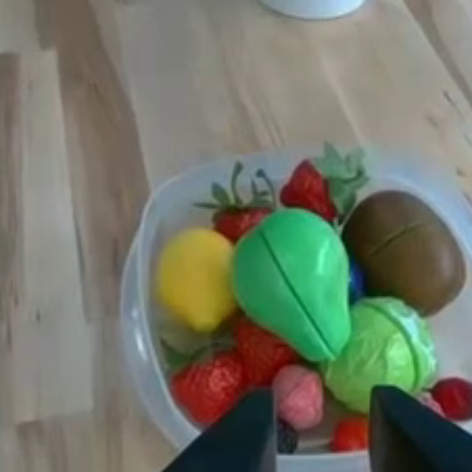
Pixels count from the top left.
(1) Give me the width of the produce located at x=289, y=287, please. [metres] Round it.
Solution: Around 0.06 m across.
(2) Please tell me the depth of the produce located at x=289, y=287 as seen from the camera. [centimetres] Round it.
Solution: 28 cm, roughly.
